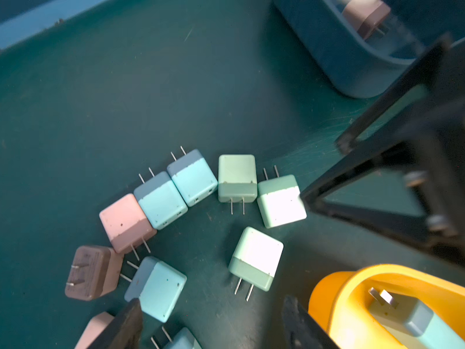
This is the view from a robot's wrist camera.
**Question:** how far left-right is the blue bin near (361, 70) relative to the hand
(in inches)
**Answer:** 6.3 right

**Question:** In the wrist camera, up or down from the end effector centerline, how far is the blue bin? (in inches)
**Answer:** 3.8 up

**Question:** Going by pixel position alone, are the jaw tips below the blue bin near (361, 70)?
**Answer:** yes

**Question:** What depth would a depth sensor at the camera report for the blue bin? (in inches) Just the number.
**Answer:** 8.2

